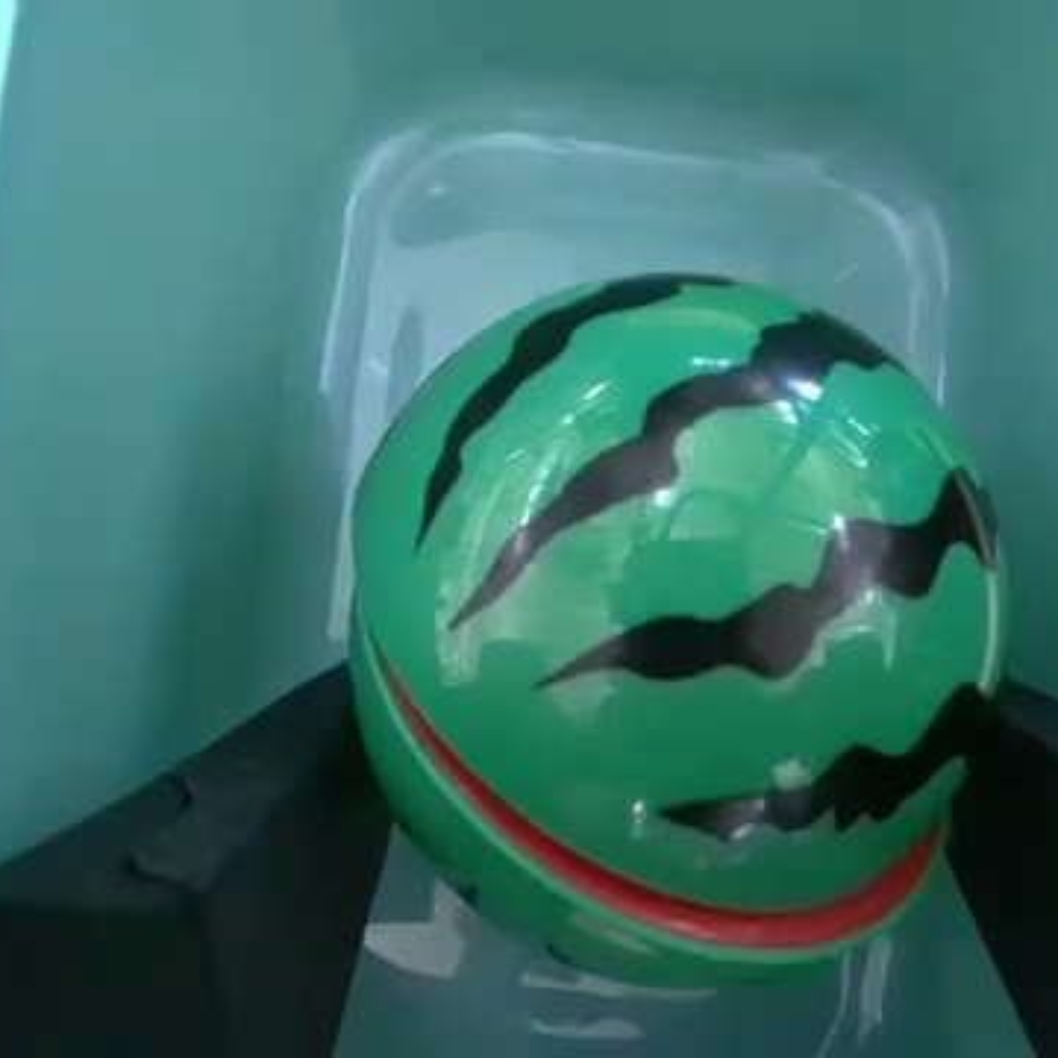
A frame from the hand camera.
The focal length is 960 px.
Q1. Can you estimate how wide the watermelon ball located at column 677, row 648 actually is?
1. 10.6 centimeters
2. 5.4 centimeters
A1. 2.

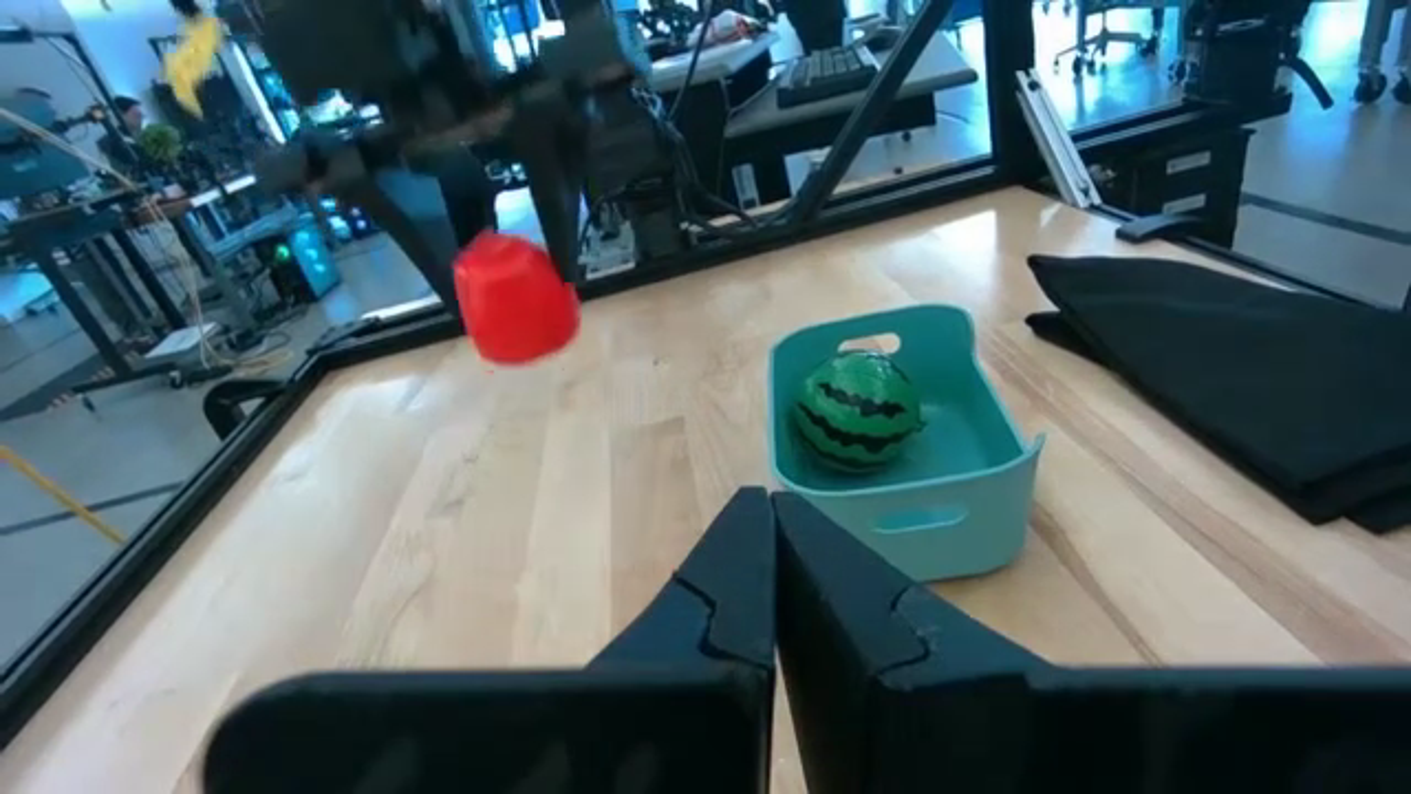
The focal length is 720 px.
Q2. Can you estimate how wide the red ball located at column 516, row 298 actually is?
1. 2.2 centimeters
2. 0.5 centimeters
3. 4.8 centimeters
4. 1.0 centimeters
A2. 3.

